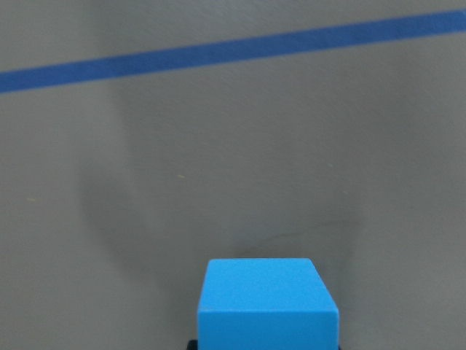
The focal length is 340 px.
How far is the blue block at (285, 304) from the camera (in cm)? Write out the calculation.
Actual size ≈ 4.8 cm
Endpoints: (199, 304), (335, 304)
Apparent size = 335 − 199 = 136 px
Distance = focal length × actual size ÷ apparent size = 340 × 4.8 ÷ 136 = 12.0 cm
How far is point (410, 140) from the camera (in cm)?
17.3
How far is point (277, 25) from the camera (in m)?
0.169
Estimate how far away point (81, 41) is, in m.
0.174
